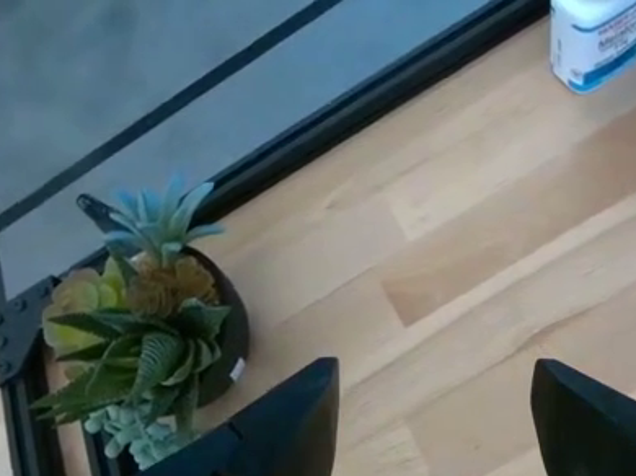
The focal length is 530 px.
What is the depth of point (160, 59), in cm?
175.5
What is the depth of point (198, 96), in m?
1.625
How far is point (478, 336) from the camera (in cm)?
30.4
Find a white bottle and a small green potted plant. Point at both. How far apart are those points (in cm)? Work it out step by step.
White bottle: at (599, 26), depth ≈ 28.8 cm
Small green potted plant: at (145, 320), depth ≈ 25.0 cm
Offset in the image plane ≈ 28.2 cm
Depth offset = 28.8 − 25.0 = 3.8 cm
Straight-line distance = √(offset in the image plane² + depth offset²) = √(28.2² + 3.8²) = 28.5 cm
